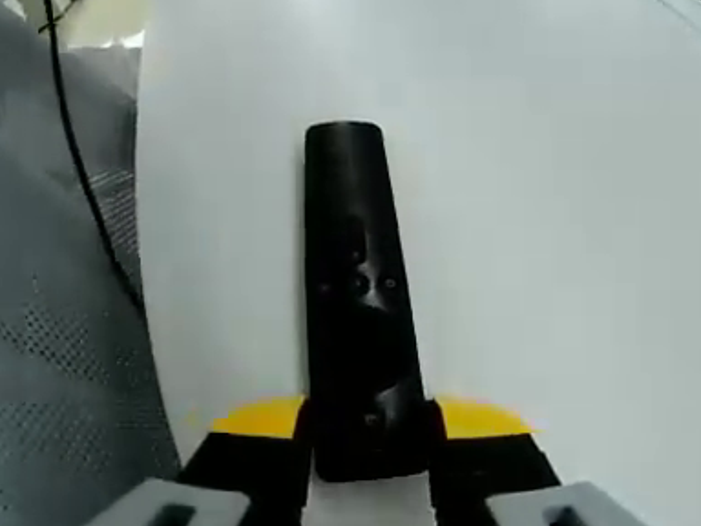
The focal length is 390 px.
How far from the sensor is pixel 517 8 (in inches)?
9.50

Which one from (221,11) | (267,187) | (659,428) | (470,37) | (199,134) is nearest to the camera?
(659,428)

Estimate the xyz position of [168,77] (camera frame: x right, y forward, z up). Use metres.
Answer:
(-0.136, 0.235, 0.132)

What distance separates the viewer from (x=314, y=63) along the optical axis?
22.0 centimetres

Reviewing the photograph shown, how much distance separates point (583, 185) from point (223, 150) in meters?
0.187

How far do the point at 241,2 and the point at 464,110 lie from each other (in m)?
0.243

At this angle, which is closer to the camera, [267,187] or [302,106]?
[267,187]

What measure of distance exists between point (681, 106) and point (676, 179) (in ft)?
0.285

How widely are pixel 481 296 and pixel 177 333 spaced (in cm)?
12.4

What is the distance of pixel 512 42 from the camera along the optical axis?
0.217 m

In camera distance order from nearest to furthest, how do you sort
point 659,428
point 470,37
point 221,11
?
point 659,428 < point 470,37 < point 221,11

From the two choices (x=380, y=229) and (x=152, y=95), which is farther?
(x=152, y=95)

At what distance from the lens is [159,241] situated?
0.557ft

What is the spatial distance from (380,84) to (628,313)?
17.7cm

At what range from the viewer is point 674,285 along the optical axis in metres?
0.132

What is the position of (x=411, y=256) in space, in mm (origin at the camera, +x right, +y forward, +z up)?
(25, 154, 2)

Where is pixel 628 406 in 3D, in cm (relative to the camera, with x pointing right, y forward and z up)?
(10.7, 11.4, -6.0)

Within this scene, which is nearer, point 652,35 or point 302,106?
point 302,106

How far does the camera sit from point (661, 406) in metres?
0.111

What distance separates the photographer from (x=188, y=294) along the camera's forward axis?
156 millimetres

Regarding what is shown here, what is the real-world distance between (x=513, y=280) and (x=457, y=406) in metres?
0.066

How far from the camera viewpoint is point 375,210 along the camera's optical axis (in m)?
0.147

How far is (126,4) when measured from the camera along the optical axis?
233.2cm
